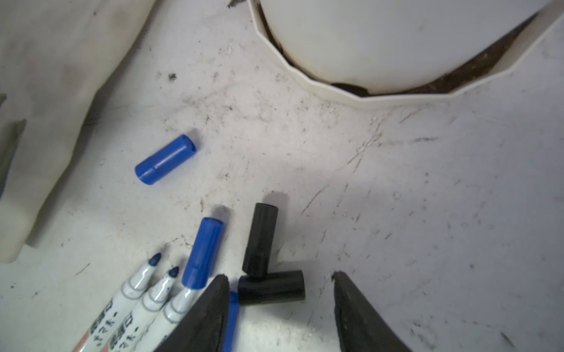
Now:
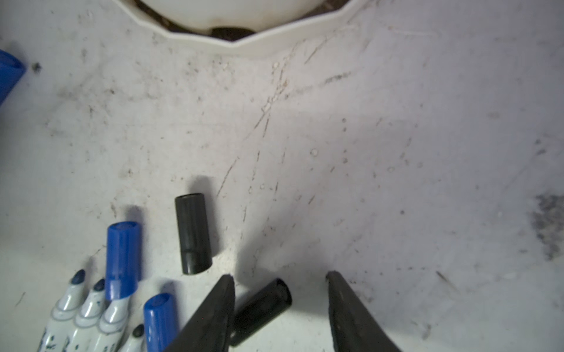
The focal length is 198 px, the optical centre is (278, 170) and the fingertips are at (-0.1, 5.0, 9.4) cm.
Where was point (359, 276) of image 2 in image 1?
[424, 320]
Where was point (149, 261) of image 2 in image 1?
[222, 260]
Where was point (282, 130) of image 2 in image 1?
[371, 171]
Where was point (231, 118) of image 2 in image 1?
[328, 151]
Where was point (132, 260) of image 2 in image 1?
[212, 255]
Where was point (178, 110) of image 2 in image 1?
[283, 135]
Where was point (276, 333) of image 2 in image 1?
out of view
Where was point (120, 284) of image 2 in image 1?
[196, 276]
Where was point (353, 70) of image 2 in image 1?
[439, 136]
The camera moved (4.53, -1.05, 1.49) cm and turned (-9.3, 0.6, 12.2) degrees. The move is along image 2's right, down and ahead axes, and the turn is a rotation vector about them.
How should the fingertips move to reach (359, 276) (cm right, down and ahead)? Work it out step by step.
Match in image 1: (424, 320)
Lens distortion: small
With the camera's turn undone = (424, 320) rotated by (9.3, -0.6, -12.2) degrees = (431, 245)
Disparity in x = 431 - 359 = 72 px
Pixels from centre = 431 - 278 = 153 px
Depth = (focal length · move right - pixels from centre · move ahead) / disparity = (198 · 4.53 - 153 · 1.49) / 72 = (896.94 - 227.97) / 72 = 668.97 / 72 = 9.3 cm
Right of the camera ≈ 3.8 cm
Down from the camera ≈ 4.7 cm
From the fingertips = (right, down, depth) - fingertips = (3.8, 4.7, 9.3) - (-0.1, 5.0, 9.4) = (3.9, -0.3, -0.1) cm
Between the fingers? maybe
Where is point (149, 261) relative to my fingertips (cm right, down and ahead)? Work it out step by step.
Match in image 1: (222, 260)
Lens distortion: small
With the camera's turn undone = (222, 260) rotated by (9.3, -0.6, -12.2) degrees = (239, 233)
Disparity in x = 239 - 149 = 90 px
Pixels from centre = 239 - 278 = -39 px
Depth = (focal length · move right - pixels from centre · move ahead) / disparity = (198 · 4.53 - (-39) · 1.49) / 90 = (896.94 - (-58.11)) / 90 = 955.05 / 90 = 10.6 cm
Right of the camera ≈ -6.9 cm
Down from the camera ≈ 4.6 cm
From the fingertips = (right, down, depth) - fingertips = (-6.9, 4.6, 10.6) - (-0.1, 5.0, 9.4) = (-6.8, -0.4, 1.2) cm
Between the fingers? no
